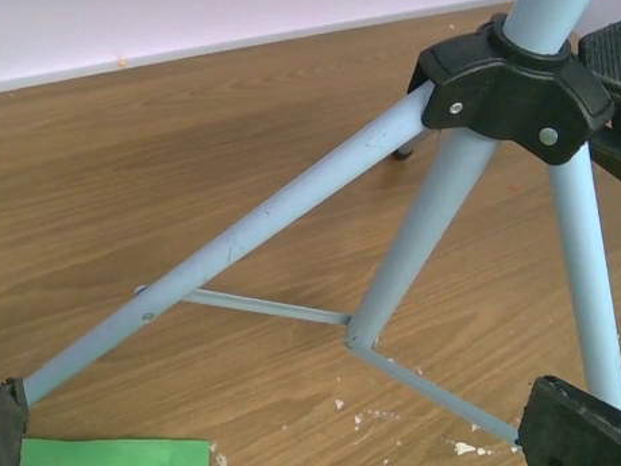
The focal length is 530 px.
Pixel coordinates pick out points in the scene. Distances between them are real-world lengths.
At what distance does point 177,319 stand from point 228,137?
192 millimetres

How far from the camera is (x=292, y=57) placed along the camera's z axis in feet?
1.901

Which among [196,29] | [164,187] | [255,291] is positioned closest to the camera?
[255,291]

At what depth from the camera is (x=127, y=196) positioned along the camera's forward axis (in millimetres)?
418

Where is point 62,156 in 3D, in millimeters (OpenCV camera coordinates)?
(-209, -65, 430)

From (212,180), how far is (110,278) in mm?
125

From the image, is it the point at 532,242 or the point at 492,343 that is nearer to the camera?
the point at 492,343

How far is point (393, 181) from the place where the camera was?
49.0 cm

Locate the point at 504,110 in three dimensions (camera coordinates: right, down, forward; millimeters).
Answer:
(64, -41, 179)

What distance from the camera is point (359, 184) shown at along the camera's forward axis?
18.88 inches

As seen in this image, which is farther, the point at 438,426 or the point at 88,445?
the point at 438,426

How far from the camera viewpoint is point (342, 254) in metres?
0.427

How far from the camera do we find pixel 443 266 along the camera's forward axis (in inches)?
17.38

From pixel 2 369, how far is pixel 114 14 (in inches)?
13.76

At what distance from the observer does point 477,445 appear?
1.163 feet

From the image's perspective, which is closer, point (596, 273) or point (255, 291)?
point (596, 273)

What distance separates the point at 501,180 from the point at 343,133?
6.20 inches

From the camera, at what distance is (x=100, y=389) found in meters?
0.323

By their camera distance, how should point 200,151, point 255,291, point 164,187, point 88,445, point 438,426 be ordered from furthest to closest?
1. point 200,151
2. point 164,187
3. point 255,291
4. point 438,426
5. point 88,445

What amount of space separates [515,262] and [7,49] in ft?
1.621

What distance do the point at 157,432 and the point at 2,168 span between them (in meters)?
0.254

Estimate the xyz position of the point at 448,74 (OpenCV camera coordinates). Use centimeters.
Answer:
(4.3, -4.9, 16.8)

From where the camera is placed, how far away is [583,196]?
0.184 metres
